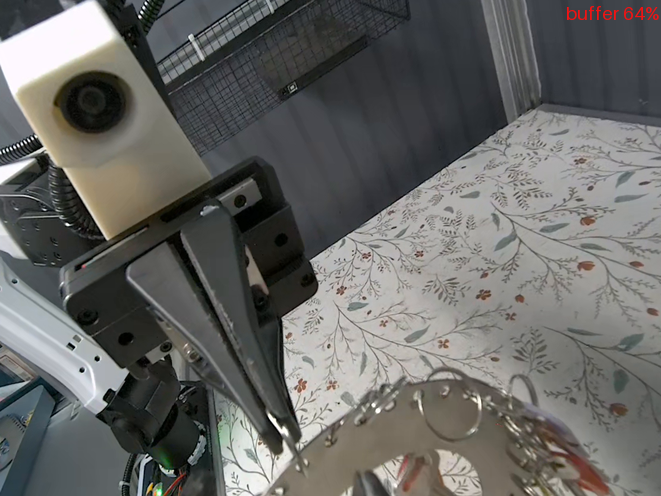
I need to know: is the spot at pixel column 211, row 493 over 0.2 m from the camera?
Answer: nope
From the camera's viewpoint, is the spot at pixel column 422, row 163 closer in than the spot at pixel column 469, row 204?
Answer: nope
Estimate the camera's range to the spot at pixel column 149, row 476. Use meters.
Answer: 0.503 m
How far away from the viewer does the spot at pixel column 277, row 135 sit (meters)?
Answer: 0.706 m
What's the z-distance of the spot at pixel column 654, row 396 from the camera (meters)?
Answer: 0.351 m
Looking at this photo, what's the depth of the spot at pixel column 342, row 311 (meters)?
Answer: 0.591 m
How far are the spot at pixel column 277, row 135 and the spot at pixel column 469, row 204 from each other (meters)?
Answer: 0.335 m
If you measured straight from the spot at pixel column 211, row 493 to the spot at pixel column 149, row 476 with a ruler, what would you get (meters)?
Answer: 0.529 m
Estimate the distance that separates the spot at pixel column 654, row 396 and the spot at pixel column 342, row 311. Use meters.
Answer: 0.343 m
